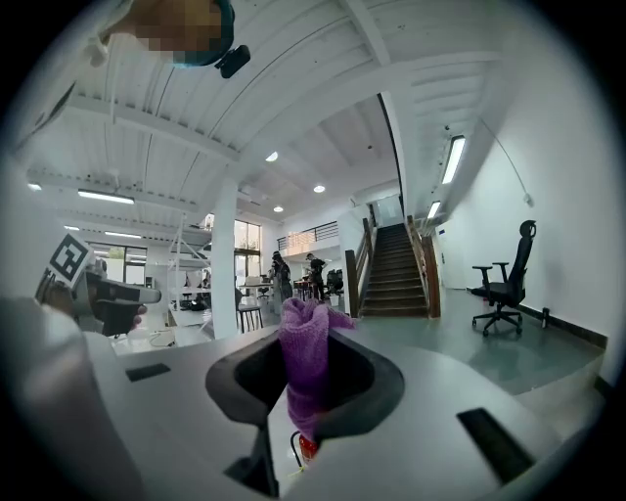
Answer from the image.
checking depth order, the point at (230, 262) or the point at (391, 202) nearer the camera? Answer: The point at (230, 262)
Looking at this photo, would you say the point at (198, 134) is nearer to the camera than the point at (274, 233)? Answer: Yes
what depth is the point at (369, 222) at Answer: Approximately 16.5 feet
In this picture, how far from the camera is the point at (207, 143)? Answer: Approximately 4.4 feet
